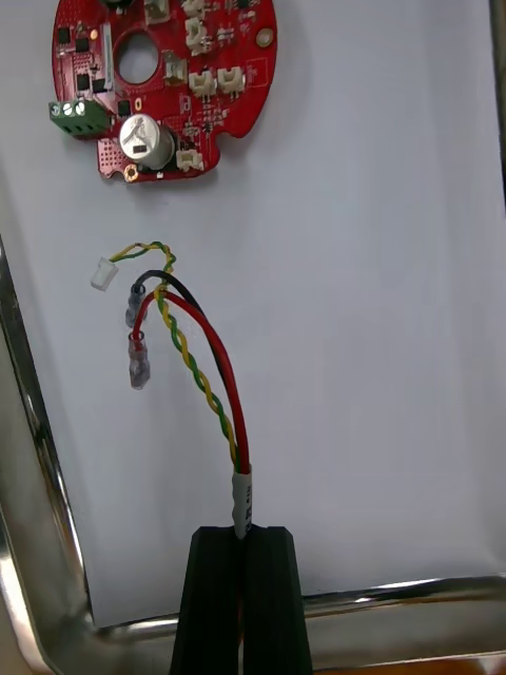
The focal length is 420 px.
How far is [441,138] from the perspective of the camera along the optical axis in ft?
0.53

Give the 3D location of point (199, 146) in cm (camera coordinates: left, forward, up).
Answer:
(1.7, 15.7, 7.2)

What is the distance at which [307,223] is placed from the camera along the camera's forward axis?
6.70 inches

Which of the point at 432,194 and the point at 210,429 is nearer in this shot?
the point at 432,194

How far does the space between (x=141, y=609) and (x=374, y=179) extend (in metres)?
0.23

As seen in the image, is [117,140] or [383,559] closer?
[117,140]

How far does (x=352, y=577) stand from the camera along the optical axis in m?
0.20

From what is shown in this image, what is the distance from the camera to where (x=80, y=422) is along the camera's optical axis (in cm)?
19.0

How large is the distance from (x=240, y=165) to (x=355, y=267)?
6.3 cm

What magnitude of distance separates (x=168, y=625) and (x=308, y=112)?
241 millimetres

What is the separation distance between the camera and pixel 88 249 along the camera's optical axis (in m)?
0.18

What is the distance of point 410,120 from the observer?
0.532 ft

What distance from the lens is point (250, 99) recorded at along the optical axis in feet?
0.49

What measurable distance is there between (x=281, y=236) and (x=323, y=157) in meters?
0.04

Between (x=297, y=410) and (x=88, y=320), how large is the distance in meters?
0.10

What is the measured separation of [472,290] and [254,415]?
10.6 centimetres

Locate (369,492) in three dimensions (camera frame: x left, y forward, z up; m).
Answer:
(-0.057, 0.188, -0.070)

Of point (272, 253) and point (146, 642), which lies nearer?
point (272, 253)

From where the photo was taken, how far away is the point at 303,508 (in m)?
0.19

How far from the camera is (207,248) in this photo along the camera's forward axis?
0.571ft

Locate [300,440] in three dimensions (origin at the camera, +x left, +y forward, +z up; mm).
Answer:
(-25, 186, -46)
